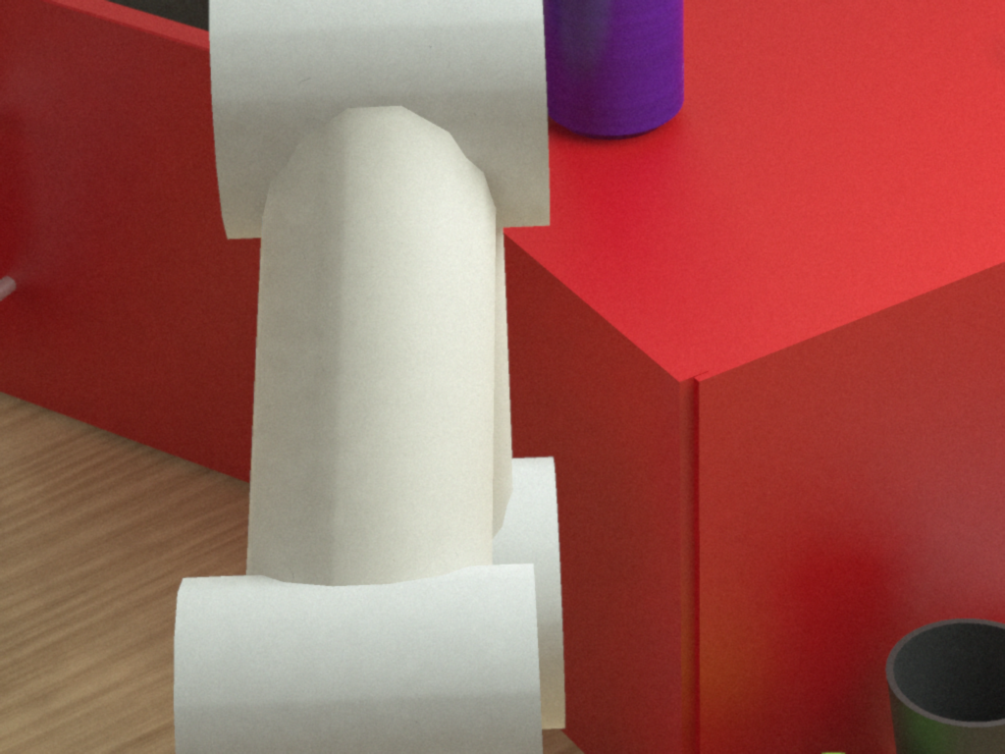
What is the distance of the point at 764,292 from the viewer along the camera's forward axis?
1.490 meters

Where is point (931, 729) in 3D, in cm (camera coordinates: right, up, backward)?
(17.4, -14.3, -151.8)

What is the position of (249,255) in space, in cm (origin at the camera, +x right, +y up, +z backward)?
(-11.6, 5.6, -171.6)

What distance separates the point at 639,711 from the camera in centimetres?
157.0

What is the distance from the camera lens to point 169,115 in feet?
5.569

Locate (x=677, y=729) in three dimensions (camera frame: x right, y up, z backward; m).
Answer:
(0.072, -0.145, -1.544)

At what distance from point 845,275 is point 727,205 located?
0.230 ft

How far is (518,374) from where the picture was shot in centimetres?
156.3

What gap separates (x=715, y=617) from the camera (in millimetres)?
1512

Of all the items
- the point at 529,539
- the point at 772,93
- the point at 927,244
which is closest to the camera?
the point at 529,539

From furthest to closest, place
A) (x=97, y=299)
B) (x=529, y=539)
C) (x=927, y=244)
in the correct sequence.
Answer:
1. (x=97, y=299)
2. (x=927, y=244)
3. (x=529, y=539)

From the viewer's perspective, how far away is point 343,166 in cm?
127.0

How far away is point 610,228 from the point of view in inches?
60.30

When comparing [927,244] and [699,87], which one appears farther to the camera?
[699,87]

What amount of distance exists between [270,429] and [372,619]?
0.092m

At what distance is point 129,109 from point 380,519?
545 millimetres

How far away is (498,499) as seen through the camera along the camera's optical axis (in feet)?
4.638

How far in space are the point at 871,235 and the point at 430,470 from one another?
35.6cm

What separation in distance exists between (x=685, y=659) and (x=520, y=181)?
29.6 centimetres

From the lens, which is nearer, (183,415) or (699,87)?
(699,87)

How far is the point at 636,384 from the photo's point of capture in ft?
4.830

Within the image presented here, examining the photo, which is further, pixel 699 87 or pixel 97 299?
pixel 97 299

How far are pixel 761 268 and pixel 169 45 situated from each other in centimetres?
32.2
